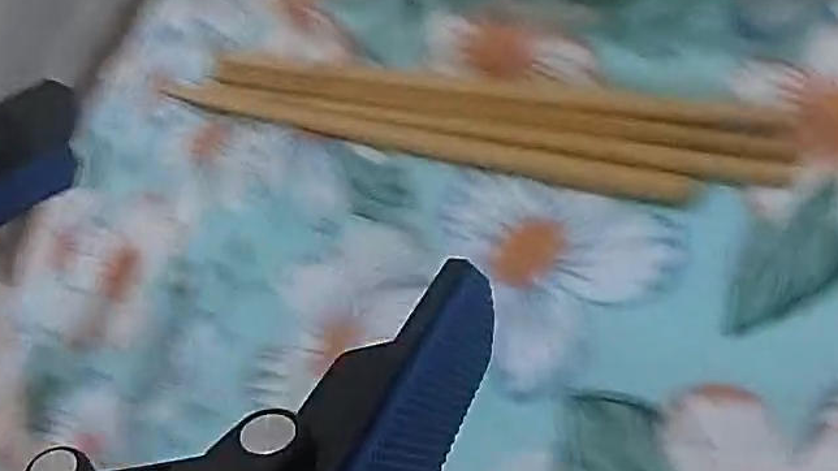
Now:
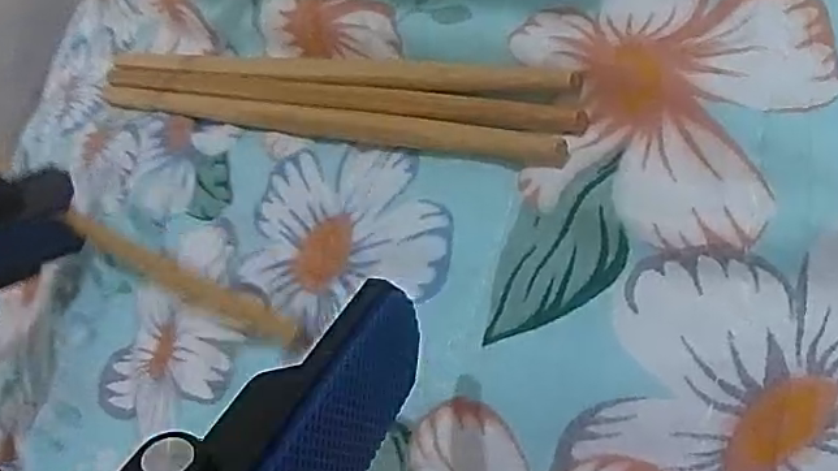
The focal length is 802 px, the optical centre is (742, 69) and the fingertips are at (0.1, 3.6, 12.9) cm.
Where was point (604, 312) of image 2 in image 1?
out of view
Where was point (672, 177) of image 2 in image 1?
out of view
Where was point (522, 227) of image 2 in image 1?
[758, 239]
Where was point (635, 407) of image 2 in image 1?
out of view
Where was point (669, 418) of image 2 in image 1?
out of view
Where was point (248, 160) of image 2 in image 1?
[427, 166]
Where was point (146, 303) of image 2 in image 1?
[298, 302]
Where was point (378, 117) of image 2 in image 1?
[597, 140]
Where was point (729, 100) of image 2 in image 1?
out of view
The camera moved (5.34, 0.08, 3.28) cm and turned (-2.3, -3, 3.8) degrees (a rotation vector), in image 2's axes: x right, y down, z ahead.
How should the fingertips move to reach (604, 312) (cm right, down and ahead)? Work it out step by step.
Same point in image 1: out of view, so can't triangulate
Estimated depth ~ 12.3 cm
Right of the camera ~ -2.2 cm
Down from the camera ~ 3.9 cm
From the fingertips = (right, down, depth) - fingertips = (-2.2, 3.9, 12.3) - (0.1, 3.6, 12.9) = (-2.3, 0.3, -0.6) cm
Between the fingers? maybe
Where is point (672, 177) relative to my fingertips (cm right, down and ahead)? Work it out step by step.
Same point in image 1: out of view, so can't triangulate
Estimated depth ~ 13.3 cm
Right of the camera = (x - centre x) * depth / focal length = (672 - 742) * 13.3 / 802 = -1.2 cm
Down from the camera = (y - centre y) * depth / focal length = (177 - 69) * 13.3 / 802 = 1.8 cm
From the fingertips = (right, down, depth) - fingertips = (-1.2, 1.8, 13.3) - (0.1, 3.6, 12.9) = (-1.3, -1.8, 0.4) cm
Between the fingers? maybe
